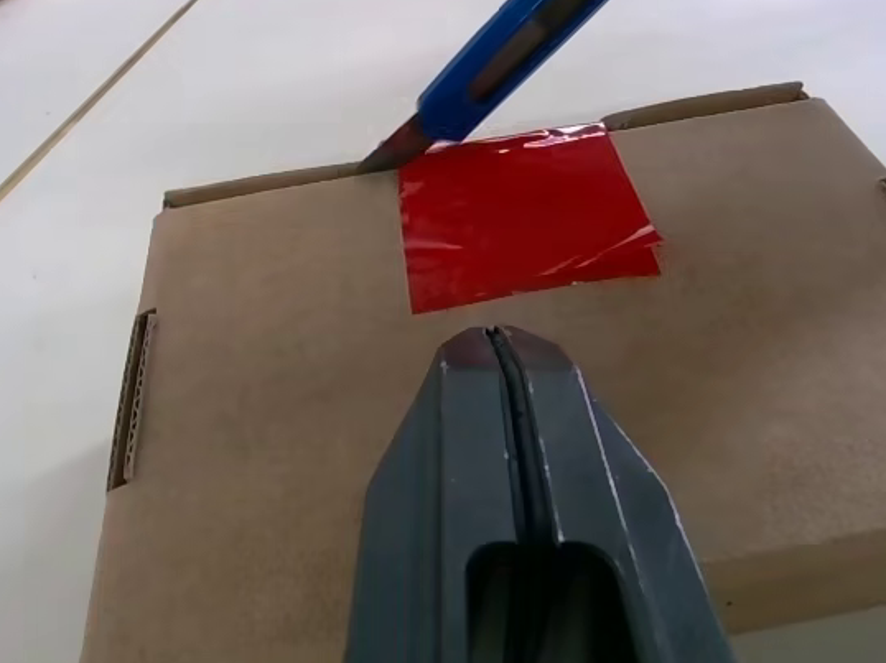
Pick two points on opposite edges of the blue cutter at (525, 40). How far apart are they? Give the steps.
Physical size ≈ 1.3 cm
Edges: (497, 12), (544, 59)
Apparent size = √((544 − 497)² + (59 − 12)²) = 66 px
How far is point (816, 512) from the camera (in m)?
0.086
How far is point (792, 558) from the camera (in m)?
0.084
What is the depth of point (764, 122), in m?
0.136
